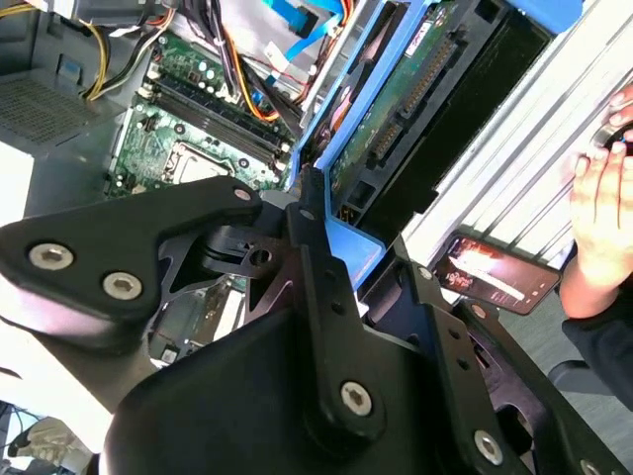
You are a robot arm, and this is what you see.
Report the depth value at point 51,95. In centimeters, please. around 36.0 centimeters
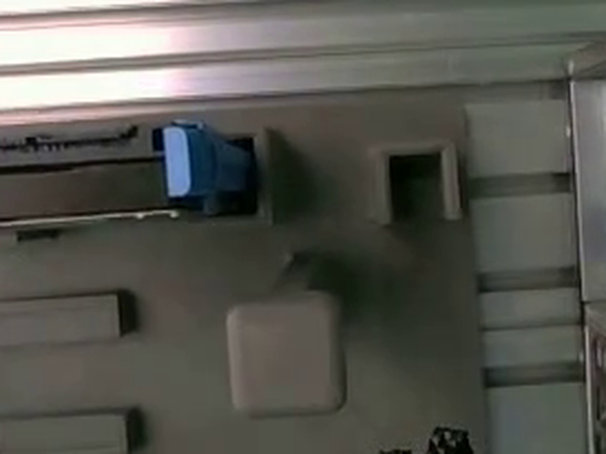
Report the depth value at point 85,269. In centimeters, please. around 36.7 centimeters
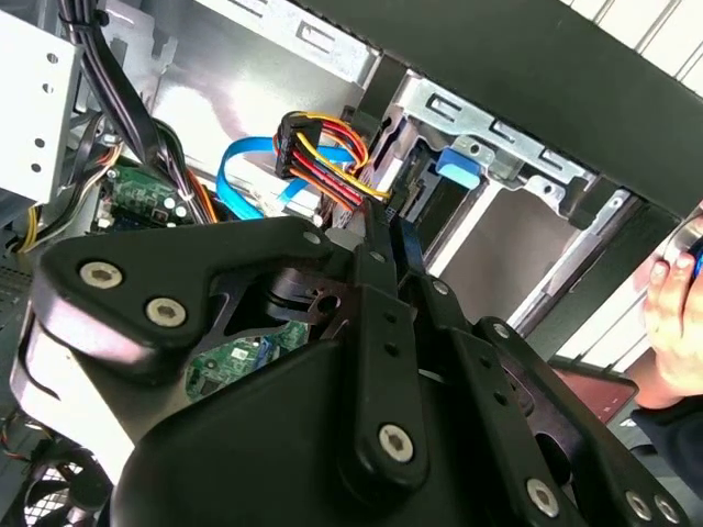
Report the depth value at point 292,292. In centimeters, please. around 11.6 centimeters
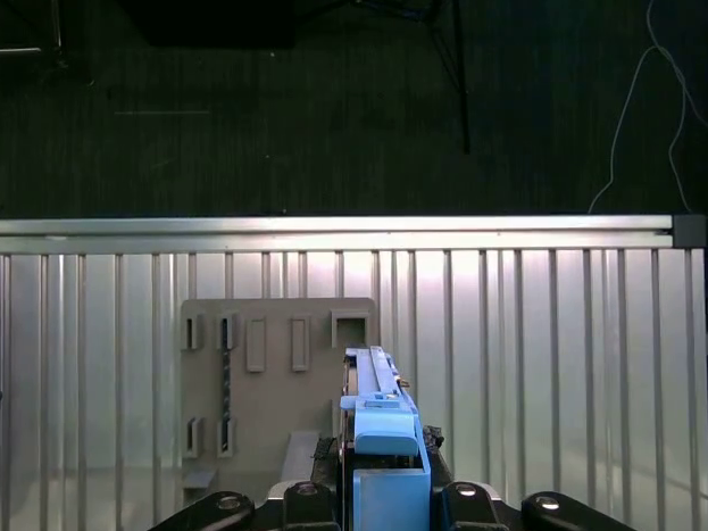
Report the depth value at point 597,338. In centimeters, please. around 50.4 centimeters
